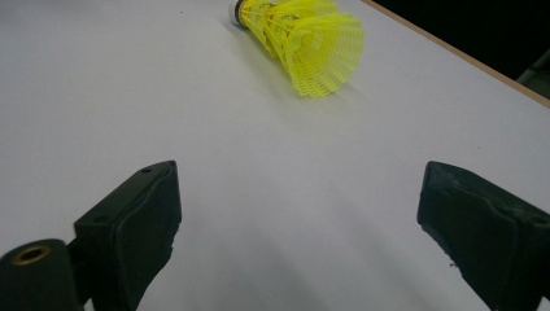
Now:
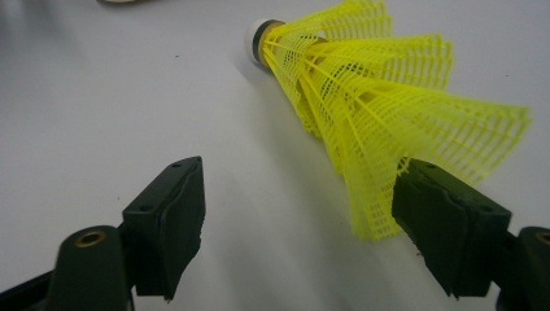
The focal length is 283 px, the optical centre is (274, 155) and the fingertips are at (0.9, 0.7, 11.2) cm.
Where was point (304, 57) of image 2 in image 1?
[264, 17]
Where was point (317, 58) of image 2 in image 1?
[270, 16]
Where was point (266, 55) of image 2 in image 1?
[244, 19]
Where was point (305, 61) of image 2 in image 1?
[265, 19]
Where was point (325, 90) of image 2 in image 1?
[276, 32]
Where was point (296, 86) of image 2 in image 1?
[263, 32]
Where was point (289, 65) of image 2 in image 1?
[258, 23]
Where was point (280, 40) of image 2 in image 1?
[251, 9]
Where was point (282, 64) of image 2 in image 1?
[254, 23]
